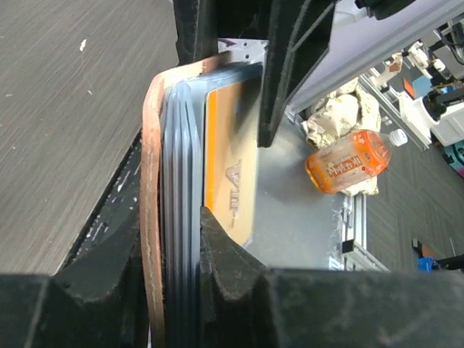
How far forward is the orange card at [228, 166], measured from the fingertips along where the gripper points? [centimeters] 2.1
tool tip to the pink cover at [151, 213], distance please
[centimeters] 5.3
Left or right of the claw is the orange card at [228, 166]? right
